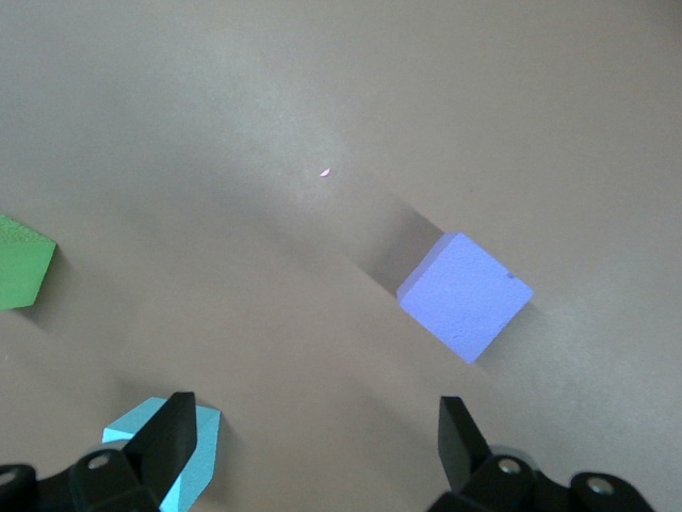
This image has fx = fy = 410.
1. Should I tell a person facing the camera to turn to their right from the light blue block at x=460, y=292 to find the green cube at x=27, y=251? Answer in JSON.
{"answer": "yes"}
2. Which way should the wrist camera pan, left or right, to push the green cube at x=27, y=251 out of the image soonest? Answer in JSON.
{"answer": "right"}
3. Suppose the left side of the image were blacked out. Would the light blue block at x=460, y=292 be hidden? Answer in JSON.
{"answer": "no"}
